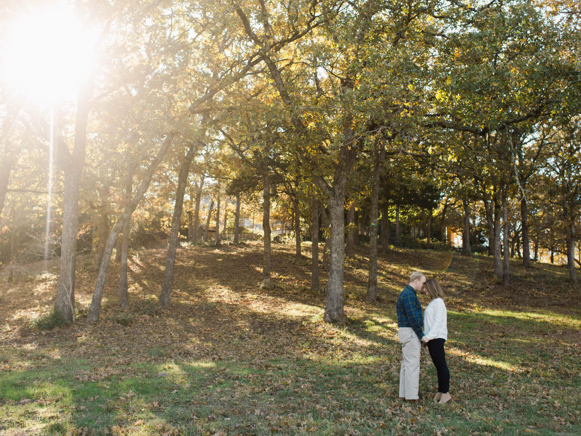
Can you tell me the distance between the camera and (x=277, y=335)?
12.2 m

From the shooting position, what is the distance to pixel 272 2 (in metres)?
14.5

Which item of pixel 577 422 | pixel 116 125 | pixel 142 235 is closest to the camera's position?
pixel 577 422

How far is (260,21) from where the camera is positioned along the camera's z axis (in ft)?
44.2

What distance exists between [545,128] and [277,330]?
18.8 metres

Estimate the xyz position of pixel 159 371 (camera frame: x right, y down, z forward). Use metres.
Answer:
(-2.69, 3.15, 8.11)

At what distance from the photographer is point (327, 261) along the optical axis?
2633cm

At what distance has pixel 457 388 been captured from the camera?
22.1ft

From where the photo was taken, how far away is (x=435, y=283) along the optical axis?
5.84 meters

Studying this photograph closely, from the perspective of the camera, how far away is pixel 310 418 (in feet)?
18.1

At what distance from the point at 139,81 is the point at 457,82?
11452mm

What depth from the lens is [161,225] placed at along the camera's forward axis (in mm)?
37844

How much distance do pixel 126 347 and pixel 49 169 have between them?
9248 millimetres

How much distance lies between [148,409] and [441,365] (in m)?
4.43

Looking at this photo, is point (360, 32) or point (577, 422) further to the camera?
point (360, 32)

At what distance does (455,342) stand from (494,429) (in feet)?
18.0

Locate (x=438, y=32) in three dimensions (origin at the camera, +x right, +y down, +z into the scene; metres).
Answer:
(5.21, -6.52, 13.91)

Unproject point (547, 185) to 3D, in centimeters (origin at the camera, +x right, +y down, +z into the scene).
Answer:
(1429, -183, 2192)

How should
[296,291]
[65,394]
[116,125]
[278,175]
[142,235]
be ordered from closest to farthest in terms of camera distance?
1. [65,394]
2. [116,125]
3. [296,291]
4. [278,175]
5. [142,235]

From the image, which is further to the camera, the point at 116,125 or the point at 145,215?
the point at 145,215

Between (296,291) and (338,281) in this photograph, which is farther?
(296,291)

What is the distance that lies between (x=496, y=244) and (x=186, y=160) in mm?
16830

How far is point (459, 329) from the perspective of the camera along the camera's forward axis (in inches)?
484
